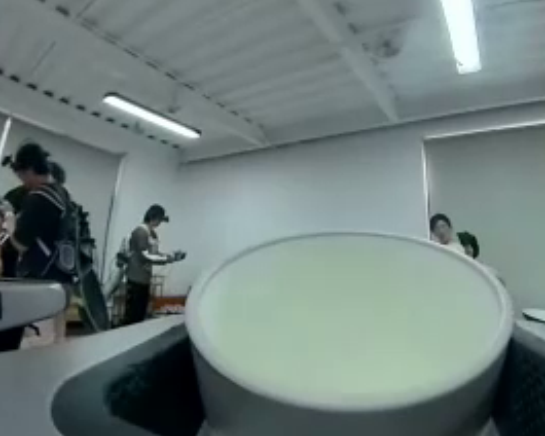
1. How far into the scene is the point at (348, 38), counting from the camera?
Approx. 231 centimeters
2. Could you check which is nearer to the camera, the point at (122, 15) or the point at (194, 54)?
The point at (122, 15)
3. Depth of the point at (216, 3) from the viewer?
Approx. 225 centimeters
